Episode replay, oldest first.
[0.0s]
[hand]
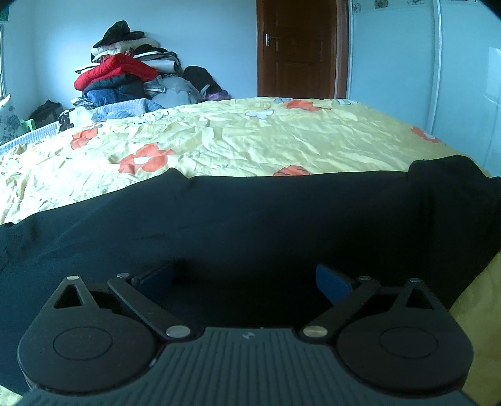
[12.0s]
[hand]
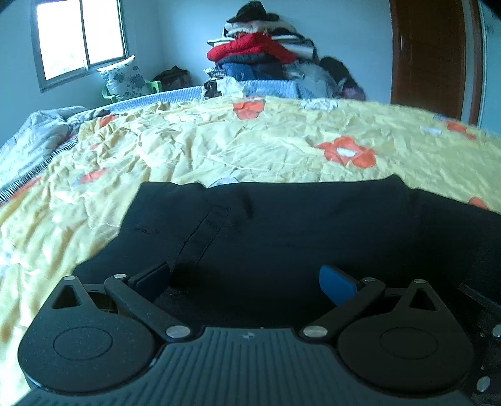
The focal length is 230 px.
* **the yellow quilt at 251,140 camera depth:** 14.7 inches.
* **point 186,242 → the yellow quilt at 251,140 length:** 9.6 inches.
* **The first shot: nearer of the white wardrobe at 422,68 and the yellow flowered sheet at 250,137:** The yellow flowered sheet.
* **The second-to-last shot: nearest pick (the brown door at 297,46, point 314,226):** Point 314,226.
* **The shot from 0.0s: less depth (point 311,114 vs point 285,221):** Point 285,221.
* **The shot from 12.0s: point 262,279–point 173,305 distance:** 2.4 inches.
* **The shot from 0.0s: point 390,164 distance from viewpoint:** 11.1 inches.
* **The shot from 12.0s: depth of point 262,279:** 6.0 inches.
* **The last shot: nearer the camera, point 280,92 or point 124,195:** Point 124,195.
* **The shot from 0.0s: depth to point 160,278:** 4.7 inches.
